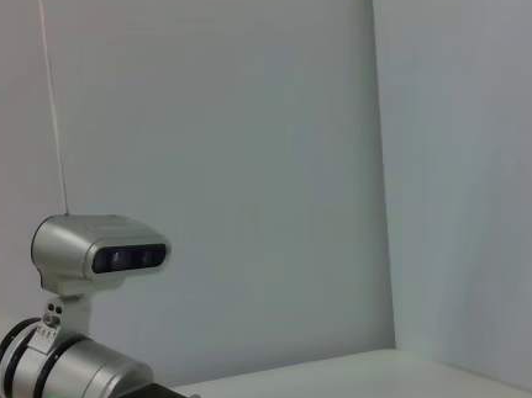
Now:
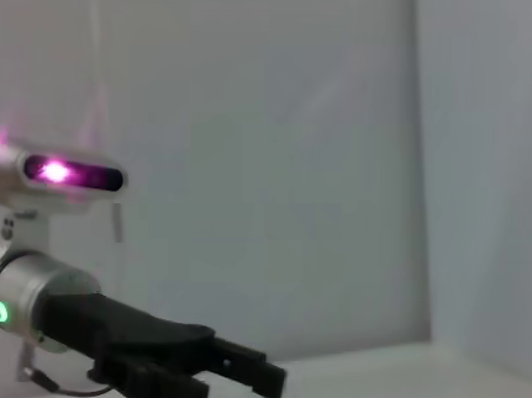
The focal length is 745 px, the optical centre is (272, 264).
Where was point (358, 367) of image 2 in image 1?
[325, 376]
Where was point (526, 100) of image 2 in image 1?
[483, 100]
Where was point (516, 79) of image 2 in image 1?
[472, 79]
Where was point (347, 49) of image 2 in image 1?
[302, 54]
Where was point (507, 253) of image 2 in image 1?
[470, 254]
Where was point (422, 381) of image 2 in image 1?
[390, 387]
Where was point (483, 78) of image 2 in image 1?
[439, 79]
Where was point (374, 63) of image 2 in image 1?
[329, 67]
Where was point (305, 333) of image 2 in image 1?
[270, 343]
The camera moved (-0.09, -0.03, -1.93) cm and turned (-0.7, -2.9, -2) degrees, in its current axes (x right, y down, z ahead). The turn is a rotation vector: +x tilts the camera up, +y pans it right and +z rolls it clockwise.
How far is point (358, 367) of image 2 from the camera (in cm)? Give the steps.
In image 1: (325, 376)
Lens distortion: small
Corrected for the turn = (325, 376) rotated by (0.7, 2.9, 2) degrees = (359, 370)
Disparity in y = 370 − 367 = 3 px, too small to triangulate
Depth by eye ≈ 83.8 cm
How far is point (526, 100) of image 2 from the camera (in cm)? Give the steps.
In image 1: (483, 100)
Lens distortion: small
Corrected for the turn = (483, 100) rotated by (0.7, 2.9, 2) degrees = (531, 96)
Disparity in x = 531 − 526 = 5 px, too small to triangulate
Depth by eye ≈ 73.8 cm
